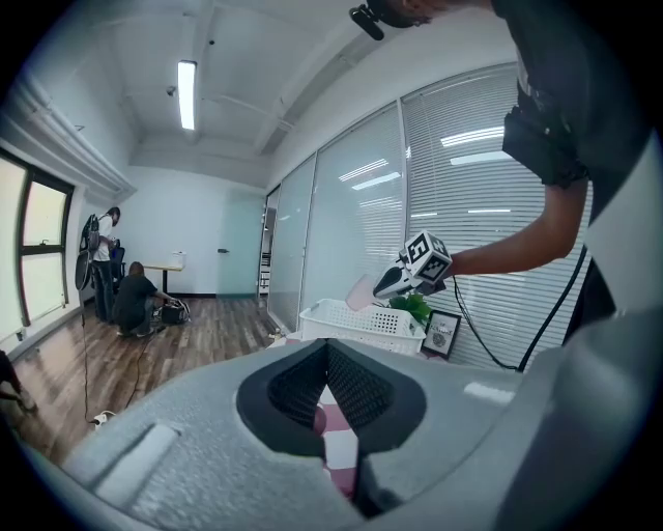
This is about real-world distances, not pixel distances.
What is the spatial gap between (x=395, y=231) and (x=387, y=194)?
0.881 feet

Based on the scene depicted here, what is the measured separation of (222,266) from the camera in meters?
2.871

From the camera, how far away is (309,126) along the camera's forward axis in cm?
189.4

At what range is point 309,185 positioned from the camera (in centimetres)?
176.0

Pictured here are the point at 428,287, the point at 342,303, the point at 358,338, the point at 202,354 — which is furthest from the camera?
the point at 202,354

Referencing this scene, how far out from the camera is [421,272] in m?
0.269

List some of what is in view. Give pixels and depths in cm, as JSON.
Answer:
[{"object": "cup", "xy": [362, 294], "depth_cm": 41.9}, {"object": "basket", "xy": [364, 319], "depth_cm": 61.0}]

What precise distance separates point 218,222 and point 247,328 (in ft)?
7.175

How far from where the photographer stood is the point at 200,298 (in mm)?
2624

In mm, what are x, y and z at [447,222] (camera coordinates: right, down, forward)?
(606, -211, 683)

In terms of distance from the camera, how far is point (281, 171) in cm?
257.2

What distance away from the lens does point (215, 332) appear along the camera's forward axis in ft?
5.587

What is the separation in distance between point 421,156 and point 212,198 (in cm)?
349.7

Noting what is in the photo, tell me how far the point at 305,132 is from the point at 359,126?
4.244 feet

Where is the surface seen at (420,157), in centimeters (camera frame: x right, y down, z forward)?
(55.7, -65.3, 77.4)

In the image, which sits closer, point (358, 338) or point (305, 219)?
point (358, 338)

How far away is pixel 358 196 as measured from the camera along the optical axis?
1158mm

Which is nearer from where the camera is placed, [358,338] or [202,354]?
[358,338]
